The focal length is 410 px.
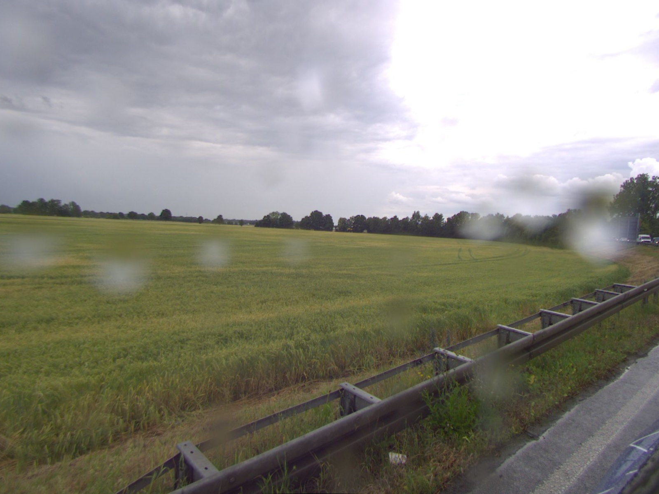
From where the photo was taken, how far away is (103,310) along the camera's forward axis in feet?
32.7

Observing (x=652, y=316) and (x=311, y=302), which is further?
(x=311, y=302)

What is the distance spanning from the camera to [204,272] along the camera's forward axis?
66.4 ft

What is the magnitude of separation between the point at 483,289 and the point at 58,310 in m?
16.1

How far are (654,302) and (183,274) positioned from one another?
1695cm

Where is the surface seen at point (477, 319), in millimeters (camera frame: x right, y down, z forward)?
(4133, 1951, 11572)

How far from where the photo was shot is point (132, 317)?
1007 centimetres

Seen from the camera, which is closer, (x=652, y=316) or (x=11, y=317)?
(x=652, y=316)

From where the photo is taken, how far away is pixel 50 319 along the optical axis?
30.1 feet

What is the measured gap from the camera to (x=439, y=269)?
30.4 m

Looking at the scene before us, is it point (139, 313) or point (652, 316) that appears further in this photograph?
point (139, 313)

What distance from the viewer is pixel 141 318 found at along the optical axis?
33.0 ft

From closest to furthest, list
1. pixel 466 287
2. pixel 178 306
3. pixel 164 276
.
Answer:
pixel 178 306 → pixel 164 276 → pixel 466 287

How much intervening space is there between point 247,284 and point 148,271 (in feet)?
19.6

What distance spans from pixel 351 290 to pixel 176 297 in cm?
681

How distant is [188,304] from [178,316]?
5.03ft

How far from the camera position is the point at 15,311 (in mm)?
9880

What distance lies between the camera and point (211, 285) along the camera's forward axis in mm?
16027

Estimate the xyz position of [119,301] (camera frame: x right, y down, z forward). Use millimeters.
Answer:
(-6144, 1532, 11770)

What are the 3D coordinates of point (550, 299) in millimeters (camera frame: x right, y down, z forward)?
(8699, 1968, 16456)

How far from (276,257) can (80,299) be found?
2264 cm

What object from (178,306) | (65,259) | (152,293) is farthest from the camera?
(65,259)

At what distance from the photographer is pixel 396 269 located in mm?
28305
